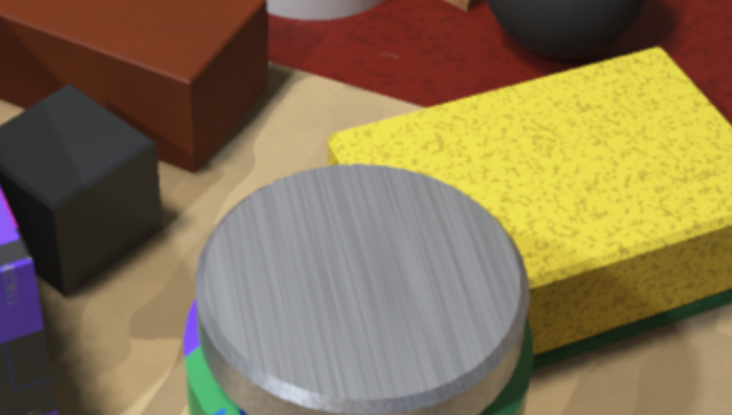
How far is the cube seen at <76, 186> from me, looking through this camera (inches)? Looks like 16.0 inches.
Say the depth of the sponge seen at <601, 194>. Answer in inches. 16.1 inches, roughly.
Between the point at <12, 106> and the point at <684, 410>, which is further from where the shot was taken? The more distant is the point at <12, 106>.
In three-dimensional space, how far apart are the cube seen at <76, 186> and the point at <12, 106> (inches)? About 3.5 inches, straight-line.
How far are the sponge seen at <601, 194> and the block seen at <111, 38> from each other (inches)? roughly 6.1 inches
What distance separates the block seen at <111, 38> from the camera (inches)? The block seen at <111, 38> sits about 17.7 inches away.
